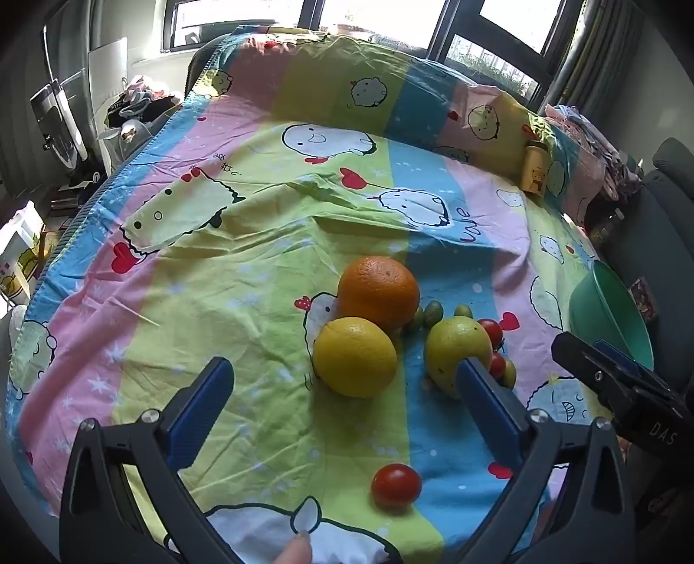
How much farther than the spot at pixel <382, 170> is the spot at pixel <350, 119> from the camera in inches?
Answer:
Roughly 3.6 in.
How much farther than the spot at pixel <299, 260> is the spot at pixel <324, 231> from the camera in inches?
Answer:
Roughly 1.3 in.
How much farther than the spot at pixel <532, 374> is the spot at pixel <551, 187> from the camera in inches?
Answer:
Roughly 13.3 in.
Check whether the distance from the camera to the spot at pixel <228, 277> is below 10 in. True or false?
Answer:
True.
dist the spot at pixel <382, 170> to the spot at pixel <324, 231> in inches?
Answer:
Looks like 7.9 in.
